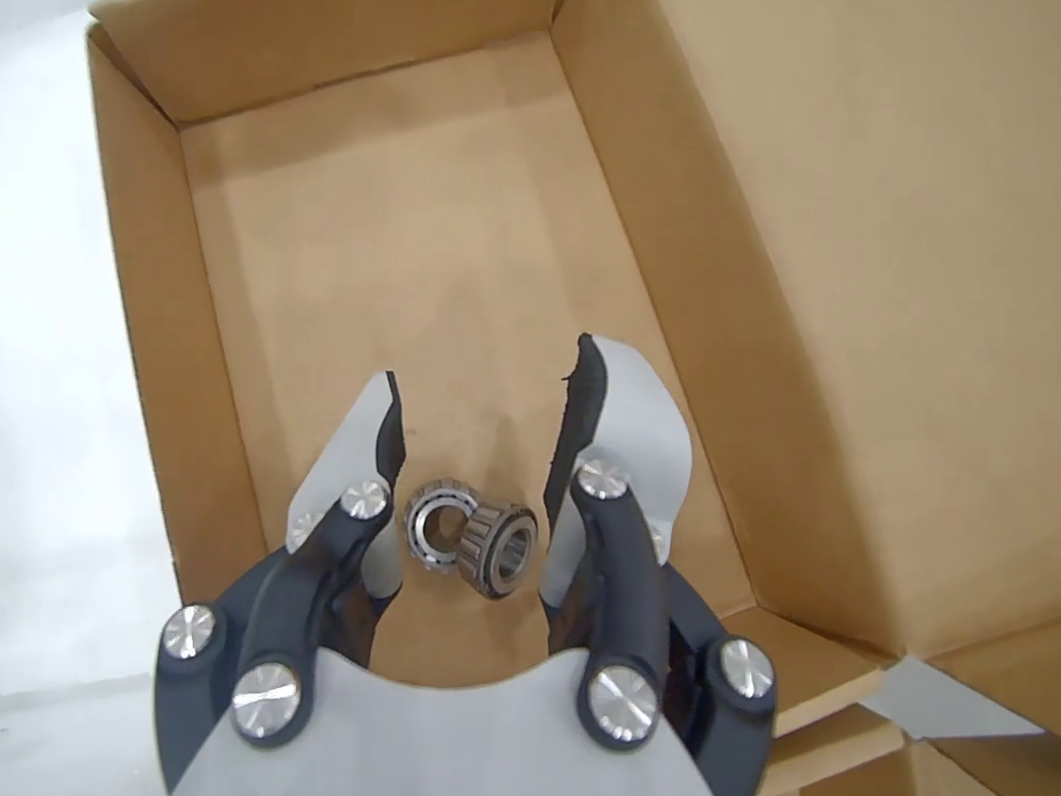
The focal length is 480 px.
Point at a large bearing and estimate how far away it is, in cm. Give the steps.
Location: (444, 494)
Edges: (421, 561), (452, 479)
Span in the image = √((452 − 421)² + (561 − 479)²) = 88 px
True span ≈ 3.5 cm
Distance from the camera = focal length × true span ÷ span in the image = 480 × 3.5 ÷ 88 = 19.1 cm
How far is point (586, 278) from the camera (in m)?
0.22
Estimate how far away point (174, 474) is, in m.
0.16
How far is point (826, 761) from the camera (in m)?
0.13
